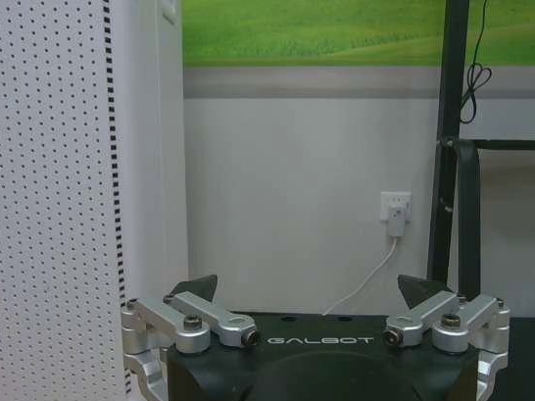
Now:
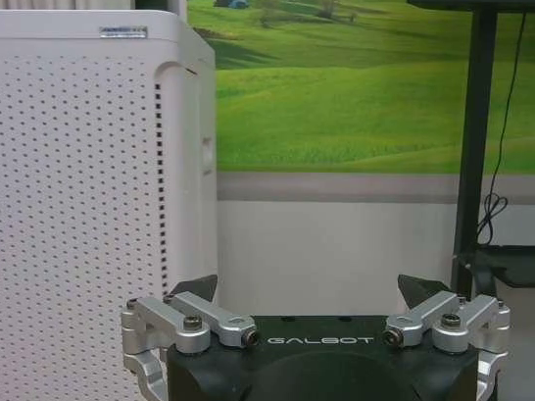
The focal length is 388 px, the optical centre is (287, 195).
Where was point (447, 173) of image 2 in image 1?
[430, 64]
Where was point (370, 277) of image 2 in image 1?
[352, 180]
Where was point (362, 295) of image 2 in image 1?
[343, 200]
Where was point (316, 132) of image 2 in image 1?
[294, 23]
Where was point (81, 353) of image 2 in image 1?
[23, 181]
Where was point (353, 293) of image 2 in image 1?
[334, 198]
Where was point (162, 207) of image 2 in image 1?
[109, 12]
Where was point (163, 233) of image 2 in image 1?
[109, 39]
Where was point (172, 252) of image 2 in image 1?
[121, 62]
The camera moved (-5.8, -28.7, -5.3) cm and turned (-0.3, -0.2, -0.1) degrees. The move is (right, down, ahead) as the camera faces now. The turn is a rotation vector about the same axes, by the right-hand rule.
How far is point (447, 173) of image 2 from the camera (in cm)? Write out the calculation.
In image 1: (430, 64)
Lens distortion: small
Without the rotation = (430, 64) rotated by (0.3, 0.2, 0.1) degrees = (432, 62)
Disparity in y = 62 - 173 = -111 px
Pixels from centre = 62 - 195 = -133 px
Depth = (focal length * move down - pixels from centre * move ahead) / disparity = (388 * (-28.7) - (-133) * (-5.3)) / (-111) = (-11135.6 - 704.9) / (-111) = -11840.5 / (-111) = 106.7 cm
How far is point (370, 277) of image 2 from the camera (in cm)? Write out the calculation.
In image 1: (352, 180)
Lens distortion: small
Without the rotation = (352, 180) rotated by (0.3, 0.2, 0.1) degrees = (353, 178)
Disparity in y = 178 - 277 = -99 px
Pixels from centre = 178 - 195 = -17 px
Depth = (focal length * move down - pixels from centre * move ahead) / disparity = (388 * (-28.7) - (-17) * (-5.3)) / (-99) = (-11135.6 - 90.1) / (-99) = -11225.7 / (-99) = 113.4 cm
